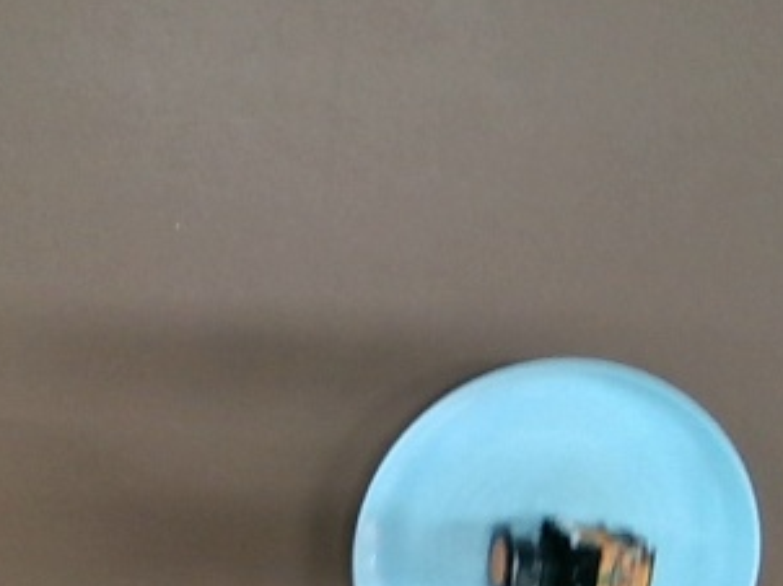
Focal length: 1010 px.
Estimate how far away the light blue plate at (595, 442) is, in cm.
46.2
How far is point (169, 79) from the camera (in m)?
0.437
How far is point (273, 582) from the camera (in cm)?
48.0
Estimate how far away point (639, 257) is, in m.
0.448
